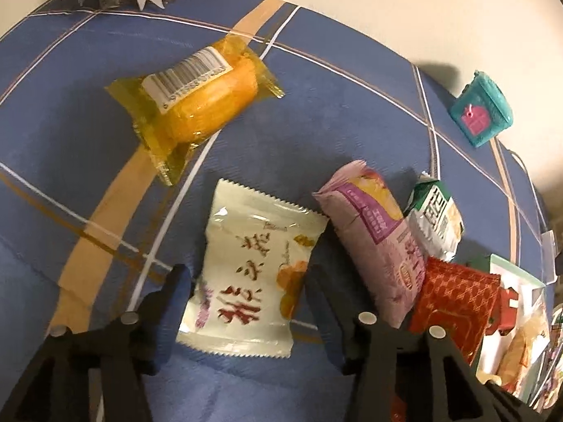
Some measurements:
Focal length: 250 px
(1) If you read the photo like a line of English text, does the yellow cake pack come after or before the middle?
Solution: before
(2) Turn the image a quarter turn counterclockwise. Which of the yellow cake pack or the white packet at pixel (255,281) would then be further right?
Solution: the white packet
